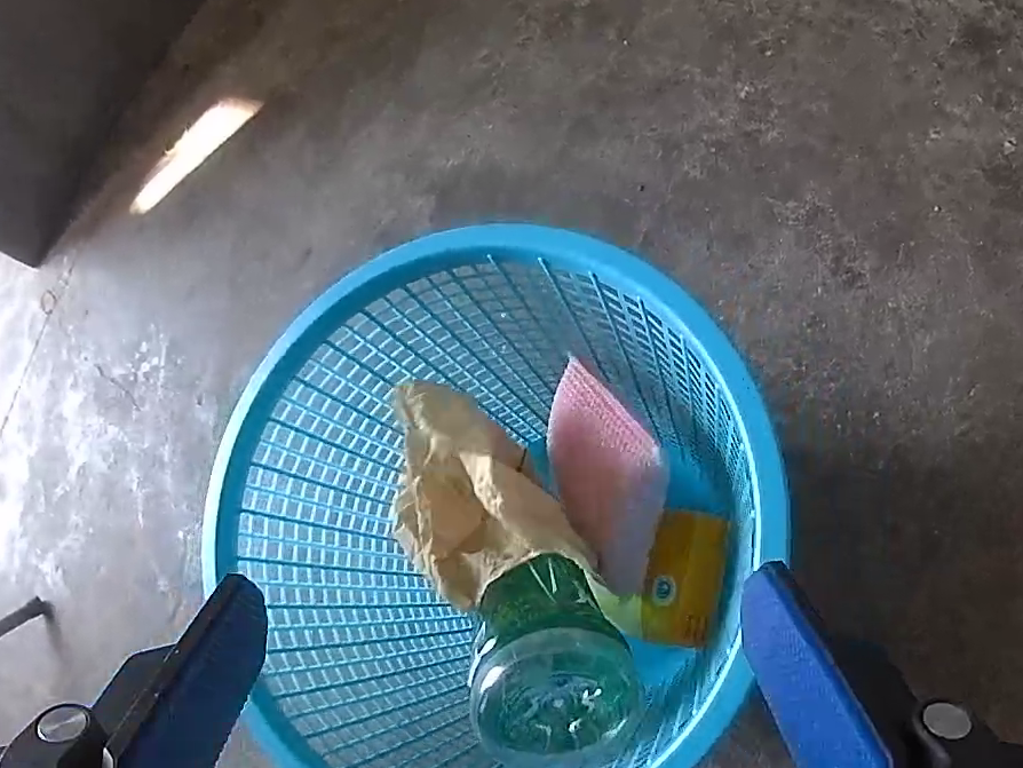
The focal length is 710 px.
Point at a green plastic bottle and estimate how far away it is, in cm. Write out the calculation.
Position in the image: (553, 682)
Edge pixels: (470, 685), (626, 640)
Size in pixels = √((626 - 470)² + (685 - 640)²) = 162 px
True size ≈ 6.5 cm
Depth = focal length × true size / size in pixels = 710 × 6.5 / 162 = 28.5 cm
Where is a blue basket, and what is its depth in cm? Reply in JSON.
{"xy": [356, 709], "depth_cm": 30.6}
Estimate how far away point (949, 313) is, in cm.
39.4
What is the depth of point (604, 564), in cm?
33.5
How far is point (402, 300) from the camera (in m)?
0.322
